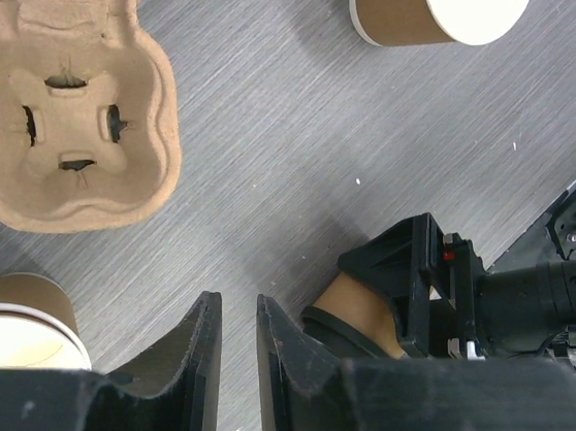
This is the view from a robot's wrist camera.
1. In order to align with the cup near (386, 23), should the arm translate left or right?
right
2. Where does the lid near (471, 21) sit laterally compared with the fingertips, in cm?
right 13.9
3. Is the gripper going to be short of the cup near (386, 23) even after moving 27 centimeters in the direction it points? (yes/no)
no
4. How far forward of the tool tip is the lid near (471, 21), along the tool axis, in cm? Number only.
17.5
